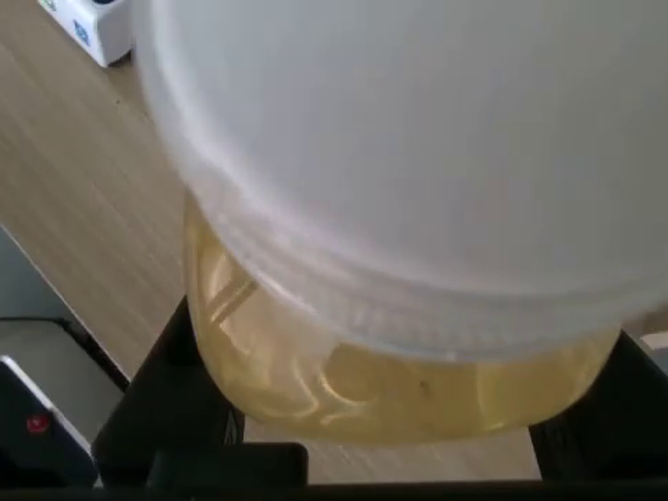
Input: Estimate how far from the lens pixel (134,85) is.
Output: Maybe 39.6 cm.
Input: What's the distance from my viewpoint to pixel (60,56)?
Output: Looks like 39.4 cm.
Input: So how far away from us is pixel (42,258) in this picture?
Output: Somewhere near 33.1 cm.
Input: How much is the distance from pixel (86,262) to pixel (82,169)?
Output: Estimated: 8.0 cm.
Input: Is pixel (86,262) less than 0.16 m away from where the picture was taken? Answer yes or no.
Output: No
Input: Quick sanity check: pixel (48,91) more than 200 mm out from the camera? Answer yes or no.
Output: Yes
